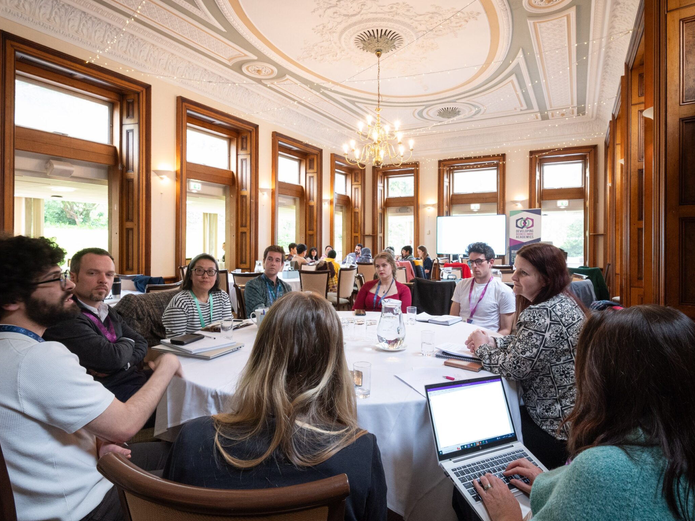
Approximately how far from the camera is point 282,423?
2.85 ft

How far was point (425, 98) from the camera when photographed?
8056 millimetres

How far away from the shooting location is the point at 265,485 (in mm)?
823

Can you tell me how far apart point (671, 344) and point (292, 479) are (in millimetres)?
797

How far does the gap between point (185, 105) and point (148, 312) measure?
16.0ft

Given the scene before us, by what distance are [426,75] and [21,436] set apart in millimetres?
7230

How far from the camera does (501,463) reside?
126 cm

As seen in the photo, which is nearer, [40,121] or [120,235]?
[40,121]

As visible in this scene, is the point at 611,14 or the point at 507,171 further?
the point at 507,171

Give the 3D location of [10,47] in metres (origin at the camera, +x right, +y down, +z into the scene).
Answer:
(-3.72, -2.35, 4.45)

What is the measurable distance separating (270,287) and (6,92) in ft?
12.5

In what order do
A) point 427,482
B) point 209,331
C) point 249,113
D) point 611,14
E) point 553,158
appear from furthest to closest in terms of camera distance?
point 553,158
point 249,113
point 611,14
point 209,331
point 427,482

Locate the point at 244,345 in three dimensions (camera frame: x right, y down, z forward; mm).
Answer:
(-537, 439, 2124)

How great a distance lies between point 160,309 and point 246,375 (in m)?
2.07

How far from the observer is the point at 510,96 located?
309 inches

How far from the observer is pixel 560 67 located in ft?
21.3

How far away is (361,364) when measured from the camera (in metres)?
1.54

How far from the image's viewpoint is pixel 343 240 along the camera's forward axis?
11772 millimetres

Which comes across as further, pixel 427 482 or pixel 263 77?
pixel 263 77

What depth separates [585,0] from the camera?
4.63 m

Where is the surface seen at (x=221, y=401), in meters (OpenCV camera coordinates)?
(-0.47, 0.53, 1.54)

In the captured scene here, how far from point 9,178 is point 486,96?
7.70 m

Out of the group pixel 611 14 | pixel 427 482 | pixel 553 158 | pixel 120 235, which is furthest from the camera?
pixel 553 158
